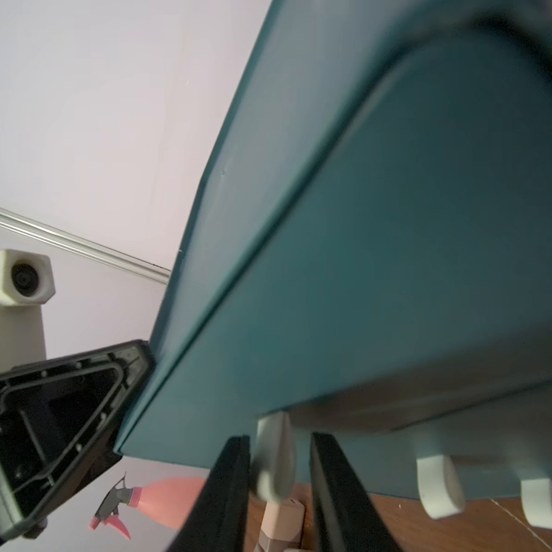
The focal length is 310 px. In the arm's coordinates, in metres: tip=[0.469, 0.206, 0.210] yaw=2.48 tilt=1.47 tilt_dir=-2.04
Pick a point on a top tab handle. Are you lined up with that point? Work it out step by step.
Top tab handle: pixel (274, 459)
Going straight down, the gripper lands at: (424, 494)
Offset right in the picture ≈ 0.009 m (measured in the arm's xy plane; from this camera angle, the point appears left of the landing spot)
Offset up in the picture ≈ -0.005 m (measured in the arm's xy plane; from this camera angle, the point appears above the landing spot)
Picture right, in the arm's axes = (cos(yaw), sin(yaw)) = (cos(2.48), sin(2.48)) = (-0.789, 0.614)
Picture up, in the arm's axes = (-sin(yaw), cos(yaw)) = (-0.614, -0.789)
Move = offset right × picture right + offset up × picture up = 0.009 × (-0.789, 0.614) + (-0.005) × (-0.614, -0.789) = (-0.004, 0.009) m
Target = tip + move = (0.469, 0.206) + (-0.004, 0.009) = (0.465, 0.215) m
Length of the move = √((-0.004)² + 0.009²) = 0.010 m
Lined up (within 0.02 m)? 0.010 < 0.02, so yes
